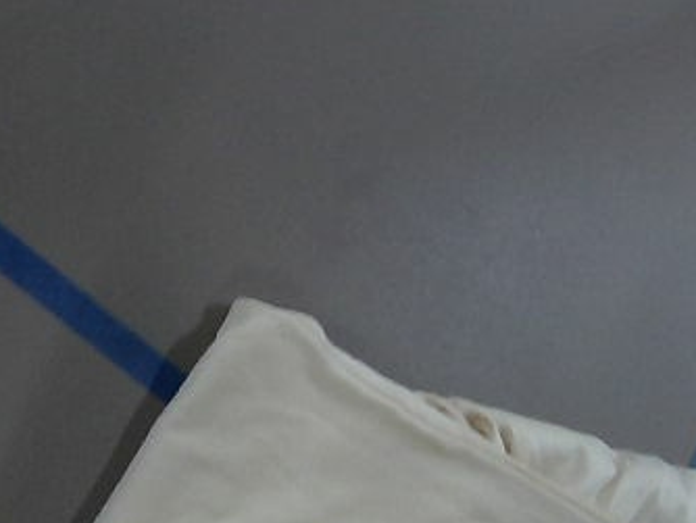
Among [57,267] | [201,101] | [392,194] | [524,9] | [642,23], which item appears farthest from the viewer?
[642,23]

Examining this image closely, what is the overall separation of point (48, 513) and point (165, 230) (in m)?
0.083

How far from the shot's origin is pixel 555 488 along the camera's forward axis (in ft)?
1.064

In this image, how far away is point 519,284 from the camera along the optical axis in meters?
0.336

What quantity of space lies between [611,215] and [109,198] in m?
0.187

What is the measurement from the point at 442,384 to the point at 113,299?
0.109 meters

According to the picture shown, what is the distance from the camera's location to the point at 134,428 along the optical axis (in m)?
0.268

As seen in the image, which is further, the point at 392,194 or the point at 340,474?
the point at 392,194

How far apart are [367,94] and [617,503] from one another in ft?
0.546

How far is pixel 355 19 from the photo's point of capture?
1.053 feet

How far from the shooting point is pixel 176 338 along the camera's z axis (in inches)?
10.91

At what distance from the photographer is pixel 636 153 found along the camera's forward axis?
1.223ft

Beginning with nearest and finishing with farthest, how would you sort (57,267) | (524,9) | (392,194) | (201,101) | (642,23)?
(57,267), (201,101), (392,194), (524,9), (642,23)

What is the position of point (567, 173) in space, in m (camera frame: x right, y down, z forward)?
(0.081, -0.032, 0.354)

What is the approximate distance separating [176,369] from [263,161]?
69 millimetres

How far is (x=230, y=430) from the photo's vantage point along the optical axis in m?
0.269

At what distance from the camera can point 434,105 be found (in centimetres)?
33.0

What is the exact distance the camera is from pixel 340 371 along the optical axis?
28.9 cm

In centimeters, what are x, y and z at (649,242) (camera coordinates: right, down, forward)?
(11.6, -0.7, 36.9)

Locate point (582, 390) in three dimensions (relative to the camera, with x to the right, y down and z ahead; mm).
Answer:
(84, 46, 342)

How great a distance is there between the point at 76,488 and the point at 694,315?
0.791ft

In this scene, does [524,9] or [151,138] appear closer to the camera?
[151,138]

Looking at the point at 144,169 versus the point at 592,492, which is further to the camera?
the point at 592,492
